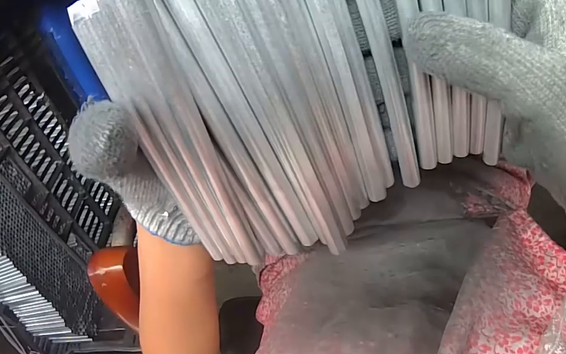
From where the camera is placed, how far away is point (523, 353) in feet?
0.409

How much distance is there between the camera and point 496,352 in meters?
0.128

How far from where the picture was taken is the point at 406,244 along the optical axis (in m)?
0.240

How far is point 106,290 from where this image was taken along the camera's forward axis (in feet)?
1.076

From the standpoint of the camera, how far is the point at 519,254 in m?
0.172

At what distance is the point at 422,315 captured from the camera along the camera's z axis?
0.169 meters

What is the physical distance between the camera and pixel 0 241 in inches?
20.18

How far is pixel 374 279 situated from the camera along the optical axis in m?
0.232

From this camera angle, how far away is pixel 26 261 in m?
0.565
